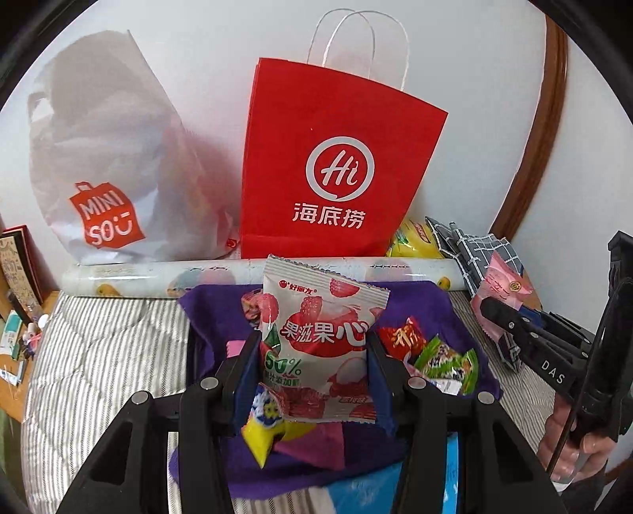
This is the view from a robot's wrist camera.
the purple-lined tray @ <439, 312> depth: 0.317 m
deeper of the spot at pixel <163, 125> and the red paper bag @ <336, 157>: the red paper bag @ <336, 157>
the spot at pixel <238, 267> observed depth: 0.268 m
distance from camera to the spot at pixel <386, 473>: 0.124 m
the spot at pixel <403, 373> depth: 0.082 m
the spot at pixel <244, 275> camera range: 0.266 m
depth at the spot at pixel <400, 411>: 0.068 m
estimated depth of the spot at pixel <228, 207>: 0.362 m
